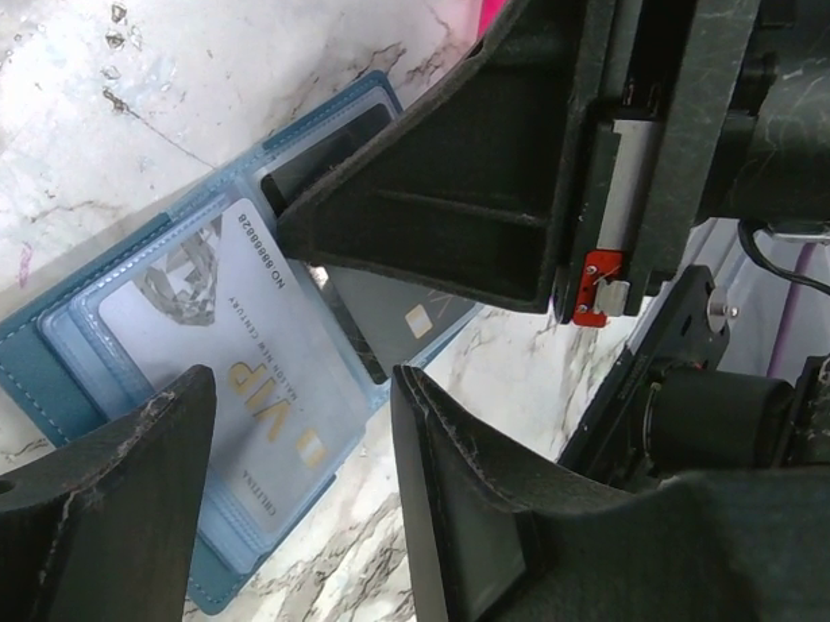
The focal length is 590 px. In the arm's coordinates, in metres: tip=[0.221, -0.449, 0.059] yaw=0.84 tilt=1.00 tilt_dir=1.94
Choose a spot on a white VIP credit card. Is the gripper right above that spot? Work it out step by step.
White VIP credit card: at (215, 308)
Going straight down, the gripper lands at: (249, 366)
Gap right in the picture ≈ -0.010 m
Gap up in the picture ≈ 0.018 m
Picture right, in the arm's axes = (cos(yaw), sin(yaw)) = (cos(0.84), sin(0.84)) = (0.667, 0.745)
Picture up, in the arm's axes = (-sin(yaw), cos(yaw)) = (-0.745, 0.667)
Move = gap right × picture right + gap up × picture up = -0.010 × (0.667, 0.745) + 0.018 × (-0.745, 0.667) = (-0.020, 0.005) m
Target = tip + move = (0.221, -0.449) + (-0.020, 0.005) = (0.201, -0.444) m
Length of the move = √((-0.020)² + 0.005²) = 0.021 m
Lined up (within 0.02 m)? 0.021 ≥ 0.02, so no
